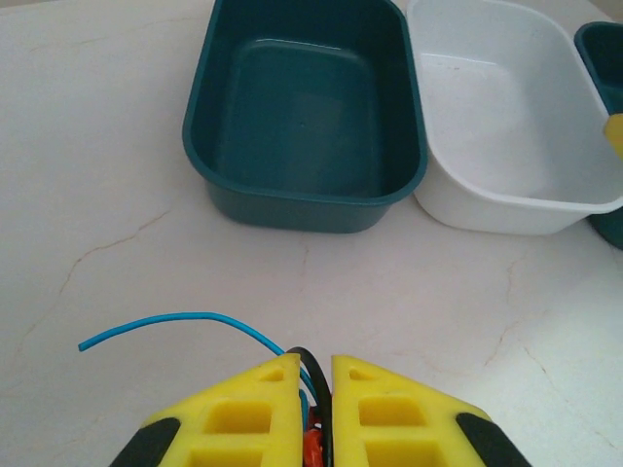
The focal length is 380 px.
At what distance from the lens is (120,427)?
0.22m

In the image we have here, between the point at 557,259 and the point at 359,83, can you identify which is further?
the point at 359,83

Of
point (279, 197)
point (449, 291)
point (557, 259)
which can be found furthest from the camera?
point (557, 259)

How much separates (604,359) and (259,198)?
0.28 meters

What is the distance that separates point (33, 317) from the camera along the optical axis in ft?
0.78

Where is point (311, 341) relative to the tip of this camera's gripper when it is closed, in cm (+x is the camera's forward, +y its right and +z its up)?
(16.1, -0.2, -3.7)

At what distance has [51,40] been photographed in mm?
352

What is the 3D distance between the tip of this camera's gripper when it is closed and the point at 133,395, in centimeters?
18.1

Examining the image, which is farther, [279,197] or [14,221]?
[14,221]

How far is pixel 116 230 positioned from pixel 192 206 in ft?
0.18

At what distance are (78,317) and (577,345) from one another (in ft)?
1.14

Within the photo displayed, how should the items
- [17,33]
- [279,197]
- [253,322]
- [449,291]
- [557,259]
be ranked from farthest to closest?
[17,33], [557,259], [449,291], [253,322], [279,197]

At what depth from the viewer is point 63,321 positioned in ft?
0.78

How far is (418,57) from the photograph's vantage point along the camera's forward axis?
0.32m

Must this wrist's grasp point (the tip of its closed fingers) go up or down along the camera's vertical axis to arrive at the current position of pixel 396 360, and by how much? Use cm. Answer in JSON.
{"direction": "down", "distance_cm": 5.1}

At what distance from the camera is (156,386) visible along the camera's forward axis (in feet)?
0.75

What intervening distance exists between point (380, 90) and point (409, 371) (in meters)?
0.25

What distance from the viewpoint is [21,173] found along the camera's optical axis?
11.16 inches

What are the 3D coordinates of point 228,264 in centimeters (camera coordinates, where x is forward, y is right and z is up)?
(27.2, -6.0, -2.2)

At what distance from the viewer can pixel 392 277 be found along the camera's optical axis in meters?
0.28

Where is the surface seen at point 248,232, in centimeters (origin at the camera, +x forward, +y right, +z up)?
(28.6, -4.7, 0.1)

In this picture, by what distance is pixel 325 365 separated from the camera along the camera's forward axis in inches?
9.80

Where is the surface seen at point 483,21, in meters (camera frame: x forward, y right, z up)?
(0.388, 0.175, 0.216)

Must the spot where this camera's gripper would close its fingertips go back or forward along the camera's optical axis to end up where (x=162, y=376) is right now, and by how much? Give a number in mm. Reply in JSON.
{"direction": "forward", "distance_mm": 138}

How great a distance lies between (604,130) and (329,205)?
219 millimetres

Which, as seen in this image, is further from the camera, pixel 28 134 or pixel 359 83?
pixel 359 83

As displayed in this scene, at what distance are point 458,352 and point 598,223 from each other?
18.1 cm
